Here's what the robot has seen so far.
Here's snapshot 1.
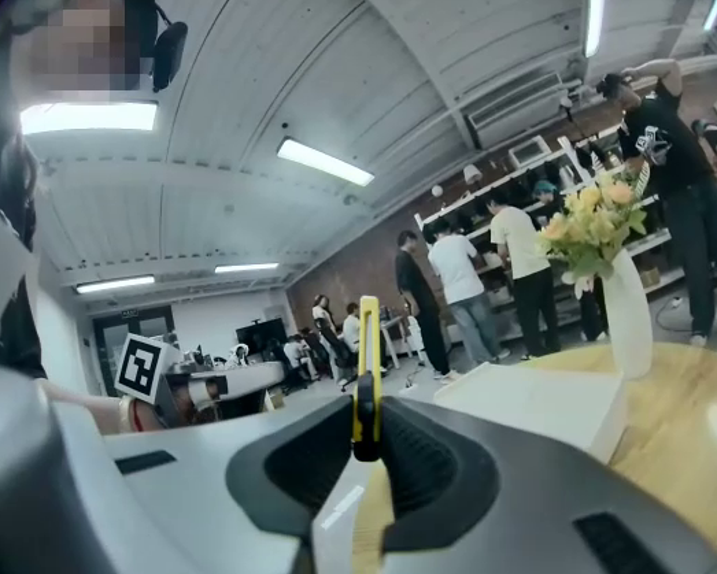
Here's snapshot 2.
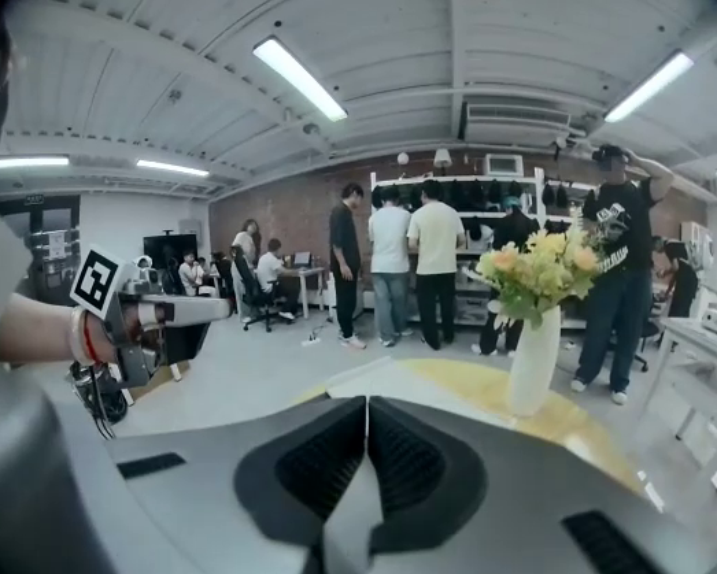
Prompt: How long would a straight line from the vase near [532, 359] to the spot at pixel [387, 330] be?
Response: 2.03 m

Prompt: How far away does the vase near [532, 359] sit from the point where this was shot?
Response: 0.27 m

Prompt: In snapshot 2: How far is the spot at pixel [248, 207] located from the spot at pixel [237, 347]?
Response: 3.37 m

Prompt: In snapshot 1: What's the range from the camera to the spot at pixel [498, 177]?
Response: 2.13 m

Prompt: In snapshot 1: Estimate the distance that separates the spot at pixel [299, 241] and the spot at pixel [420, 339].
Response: 3.27 m

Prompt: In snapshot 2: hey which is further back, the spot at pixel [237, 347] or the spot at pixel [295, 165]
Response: the spot at pixel [295, 165]

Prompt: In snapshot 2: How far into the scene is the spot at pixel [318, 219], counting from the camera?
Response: 3.73 m

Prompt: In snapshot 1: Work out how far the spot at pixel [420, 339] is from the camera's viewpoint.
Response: 3.06 m

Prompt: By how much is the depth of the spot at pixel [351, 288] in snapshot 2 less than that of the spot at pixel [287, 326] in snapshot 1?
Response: 3.71 m

